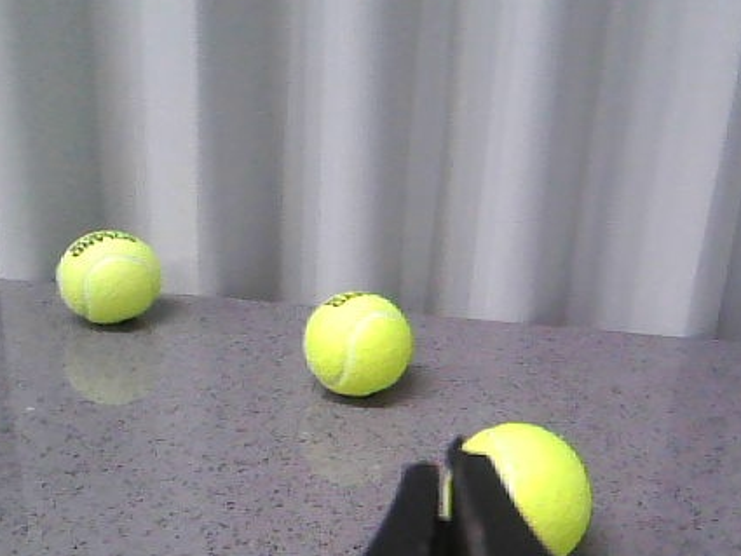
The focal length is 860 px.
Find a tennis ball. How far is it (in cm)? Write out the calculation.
Pixel: (356, 333)
Edge pixels: (304, 344), (412, 344)
Span in the image = 412 − 304 = 108 px
Real span ≈ 6.7 cm
Distance = focal length × real span / span in the image = 860 × 6.7 / 108 = 53.4 cm
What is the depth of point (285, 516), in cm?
42.4
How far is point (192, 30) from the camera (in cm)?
61.5
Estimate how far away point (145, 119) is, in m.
0.661
